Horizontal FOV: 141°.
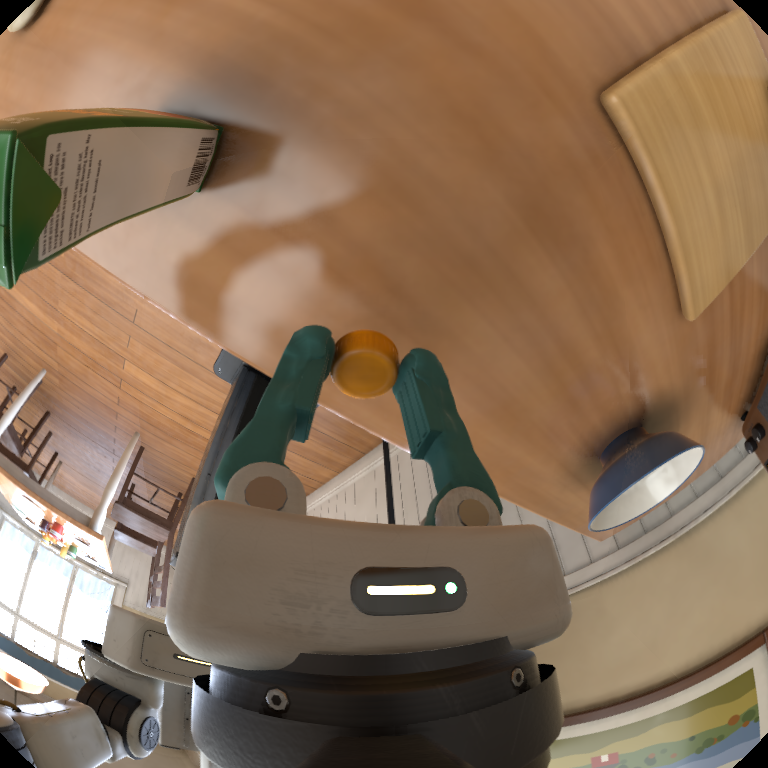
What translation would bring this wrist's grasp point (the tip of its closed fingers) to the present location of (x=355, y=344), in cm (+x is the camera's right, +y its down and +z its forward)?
(-0.3, -0.5, -1.2)

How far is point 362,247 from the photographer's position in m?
0.137

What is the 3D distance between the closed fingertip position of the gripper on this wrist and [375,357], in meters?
0.012

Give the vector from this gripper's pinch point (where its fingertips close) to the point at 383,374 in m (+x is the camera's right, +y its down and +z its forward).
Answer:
(0.007, 0.005, -0.005)

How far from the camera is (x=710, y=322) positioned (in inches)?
6.53

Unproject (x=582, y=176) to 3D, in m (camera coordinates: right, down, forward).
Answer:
(0.100, -0.104, 0.110)

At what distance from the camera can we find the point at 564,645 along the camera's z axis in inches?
20.60

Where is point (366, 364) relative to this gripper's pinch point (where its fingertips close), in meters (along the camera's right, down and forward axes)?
(0.001, 0.002, -0.009)

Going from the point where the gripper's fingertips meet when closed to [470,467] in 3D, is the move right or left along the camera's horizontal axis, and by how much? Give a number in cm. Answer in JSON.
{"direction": "right", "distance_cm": 3.3}

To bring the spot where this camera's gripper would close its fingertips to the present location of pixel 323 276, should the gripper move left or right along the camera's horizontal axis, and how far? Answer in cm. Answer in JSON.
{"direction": "left", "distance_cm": 2.2}

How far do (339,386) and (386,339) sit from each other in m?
0.025

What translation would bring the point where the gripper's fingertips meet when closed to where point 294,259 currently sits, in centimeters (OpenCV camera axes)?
(-3.6, -5.1, 1.5)

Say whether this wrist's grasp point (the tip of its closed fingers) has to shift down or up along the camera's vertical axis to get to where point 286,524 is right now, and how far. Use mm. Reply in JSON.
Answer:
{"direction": "down", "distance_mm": 31}

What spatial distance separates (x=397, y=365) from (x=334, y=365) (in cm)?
2.3

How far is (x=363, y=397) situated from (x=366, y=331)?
1.04 inches

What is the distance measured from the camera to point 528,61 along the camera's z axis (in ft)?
0.243

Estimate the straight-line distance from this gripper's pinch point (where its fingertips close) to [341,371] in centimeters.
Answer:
1.2

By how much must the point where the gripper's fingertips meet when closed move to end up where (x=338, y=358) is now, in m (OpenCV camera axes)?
(-0.009, 0.000, -0.011)

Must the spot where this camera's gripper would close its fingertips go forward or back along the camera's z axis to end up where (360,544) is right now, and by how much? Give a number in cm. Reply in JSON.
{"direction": "back", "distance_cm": 7.8}

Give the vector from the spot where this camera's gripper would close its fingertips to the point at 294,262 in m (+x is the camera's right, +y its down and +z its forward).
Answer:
(-0.036, -0.050, 0.016)
